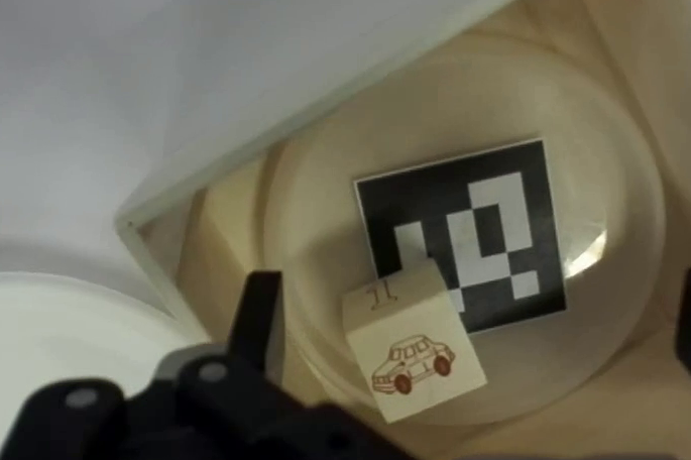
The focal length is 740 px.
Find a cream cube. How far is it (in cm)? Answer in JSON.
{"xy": [418, 362], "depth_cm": 20.3}
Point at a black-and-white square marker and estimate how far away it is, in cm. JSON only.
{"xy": [462, 231], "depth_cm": 21.0}
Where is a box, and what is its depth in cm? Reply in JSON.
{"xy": [669, 65], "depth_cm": 18.4}
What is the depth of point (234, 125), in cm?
20.2
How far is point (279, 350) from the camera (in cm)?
14.5
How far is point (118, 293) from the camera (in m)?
0.215
